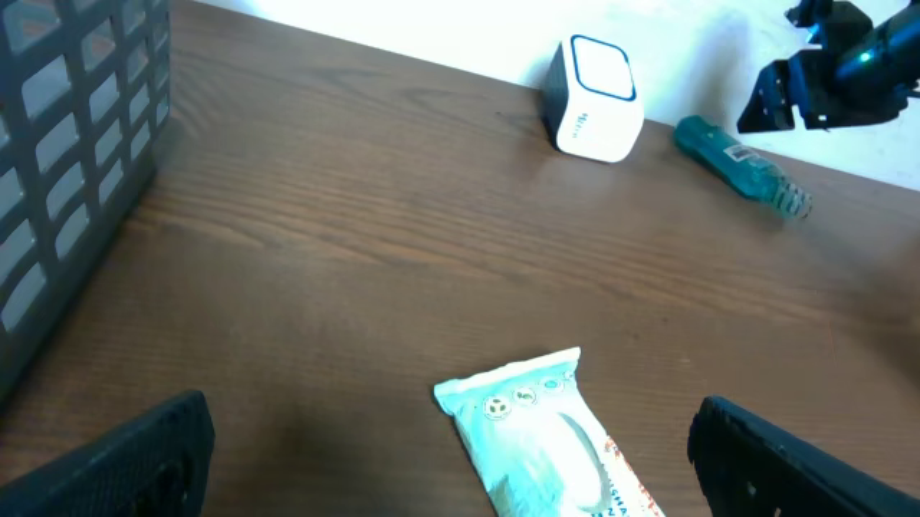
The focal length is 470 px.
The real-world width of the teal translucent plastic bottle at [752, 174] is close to 2.0 inches.
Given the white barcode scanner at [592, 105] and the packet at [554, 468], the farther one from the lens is the white barcode scanner.
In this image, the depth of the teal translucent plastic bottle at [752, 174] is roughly 21.2 inches.
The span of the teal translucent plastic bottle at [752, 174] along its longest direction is 7.4 inches.
